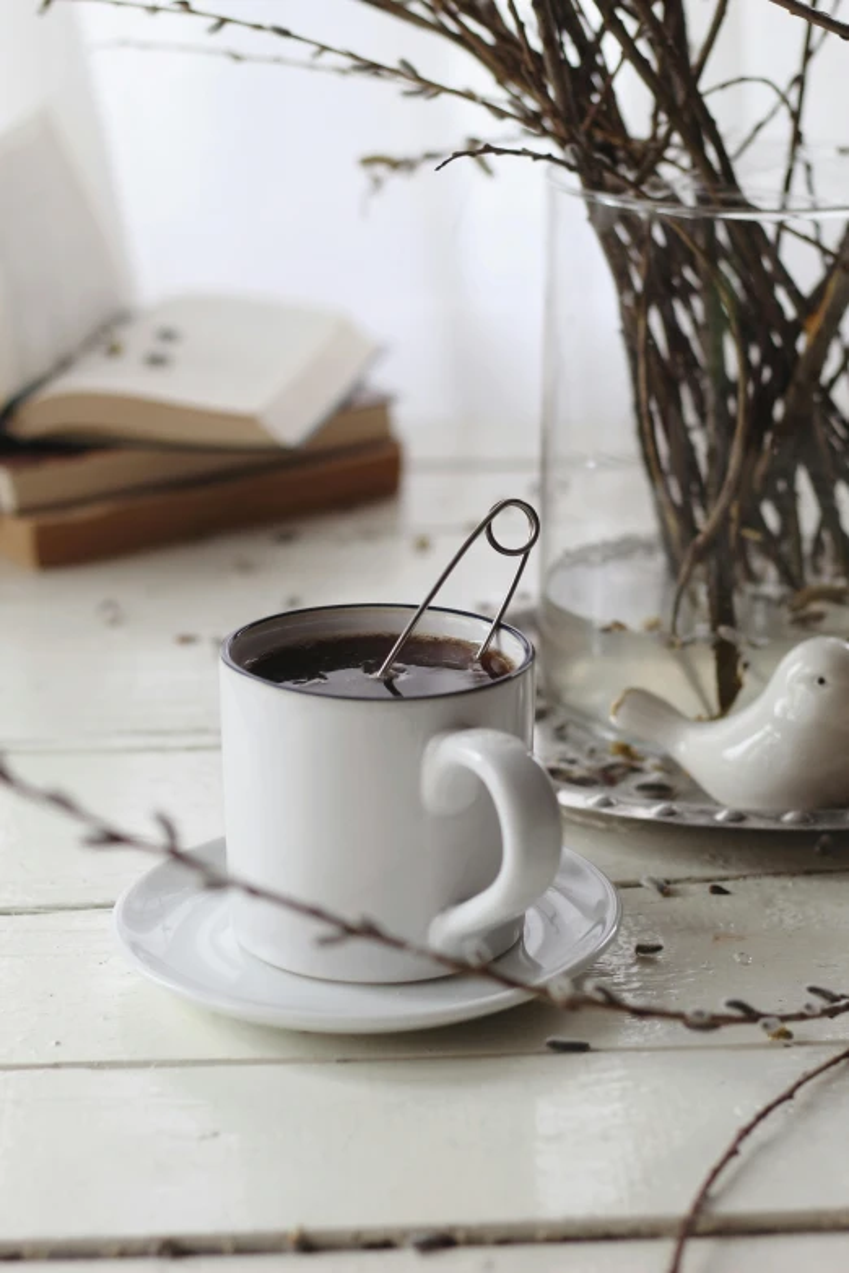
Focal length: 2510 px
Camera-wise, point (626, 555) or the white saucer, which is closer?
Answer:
white saucer
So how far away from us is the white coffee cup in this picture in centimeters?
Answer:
68.0
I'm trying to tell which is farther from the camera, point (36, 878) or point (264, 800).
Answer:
point (36, 878)
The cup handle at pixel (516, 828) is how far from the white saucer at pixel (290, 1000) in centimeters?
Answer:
8.1
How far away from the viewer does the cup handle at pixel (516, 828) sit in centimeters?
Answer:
66.2
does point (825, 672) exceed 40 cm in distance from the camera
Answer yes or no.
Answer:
yes
